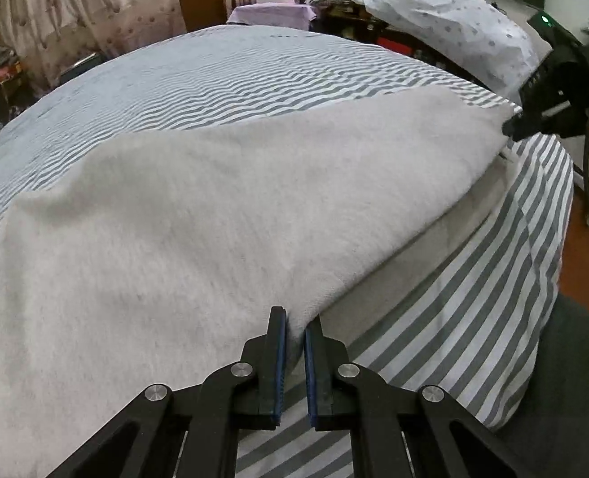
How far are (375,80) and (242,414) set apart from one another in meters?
0.473

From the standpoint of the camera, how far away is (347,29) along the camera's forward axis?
4.926 feet

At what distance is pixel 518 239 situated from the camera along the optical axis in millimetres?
186

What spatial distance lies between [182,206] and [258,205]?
5.0 centimetres

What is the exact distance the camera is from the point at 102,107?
0.392 m

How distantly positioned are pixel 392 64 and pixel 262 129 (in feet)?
1.488

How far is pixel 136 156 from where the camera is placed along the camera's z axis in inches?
7.14

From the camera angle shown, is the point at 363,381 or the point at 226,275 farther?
the point at 226,275

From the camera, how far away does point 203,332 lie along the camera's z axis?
0.127 meters

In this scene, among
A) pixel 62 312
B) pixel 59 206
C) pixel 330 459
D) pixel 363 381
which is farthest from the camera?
pixel 59 206

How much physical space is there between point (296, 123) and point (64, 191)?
20.7cm

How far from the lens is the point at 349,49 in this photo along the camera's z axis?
1.836 feet

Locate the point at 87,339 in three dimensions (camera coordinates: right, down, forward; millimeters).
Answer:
(-122, 59, 121)

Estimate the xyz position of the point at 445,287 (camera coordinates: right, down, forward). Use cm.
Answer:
(10.3, 3.2, 16.6)

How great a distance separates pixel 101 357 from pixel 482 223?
29.4cm

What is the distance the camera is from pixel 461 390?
0.402 ft

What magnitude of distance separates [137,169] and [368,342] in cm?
19.7

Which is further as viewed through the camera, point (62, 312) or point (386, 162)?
point (386, 162)

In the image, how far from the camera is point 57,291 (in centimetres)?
13.6

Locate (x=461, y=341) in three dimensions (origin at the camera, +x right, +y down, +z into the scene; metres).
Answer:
(0.105, 0.064, 0.142)

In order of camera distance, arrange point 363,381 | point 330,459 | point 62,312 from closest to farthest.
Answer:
point 363,381 → point 330,459 → point 62,312

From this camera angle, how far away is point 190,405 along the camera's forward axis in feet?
0.203

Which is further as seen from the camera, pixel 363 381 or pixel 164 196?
pixel 164 196
